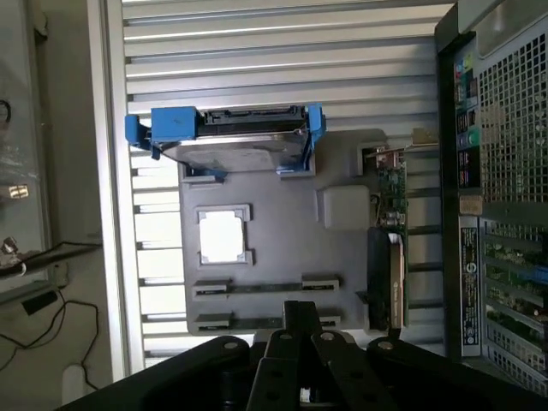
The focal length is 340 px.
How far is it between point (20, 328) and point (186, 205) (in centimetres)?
136.9

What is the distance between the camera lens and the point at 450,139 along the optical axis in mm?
332

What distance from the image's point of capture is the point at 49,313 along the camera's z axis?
1.283m

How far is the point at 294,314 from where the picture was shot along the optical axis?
132mm

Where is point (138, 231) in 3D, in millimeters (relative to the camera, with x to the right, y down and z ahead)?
(-147, 24, 366)

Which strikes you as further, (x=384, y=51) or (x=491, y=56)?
(x=384, y=51)

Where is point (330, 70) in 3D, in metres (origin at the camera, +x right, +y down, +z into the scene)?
(0.061, -0.147, 0.356)

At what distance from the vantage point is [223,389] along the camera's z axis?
9.7 centimetres

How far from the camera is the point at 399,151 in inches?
10.59

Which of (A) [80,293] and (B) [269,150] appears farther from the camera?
(A) [80,293]

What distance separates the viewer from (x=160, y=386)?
81mm

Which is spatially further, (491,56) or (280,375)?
(491,56)

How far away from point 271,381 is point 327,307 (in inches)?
11.05

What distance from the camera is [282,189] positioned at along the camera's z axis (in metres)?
0.349

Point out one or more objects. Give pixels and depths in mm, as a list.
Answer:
- table (257, 50): 359 mm
- card (392, 223): 282 mm
- tray (283, 257): 351 mm
- drive (236, 146): 219 mm

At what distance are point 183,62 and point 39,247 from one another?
1.068 metres

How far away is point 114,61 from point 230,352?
369 mm

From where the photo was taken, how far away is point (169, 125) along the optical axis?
0.647 ft
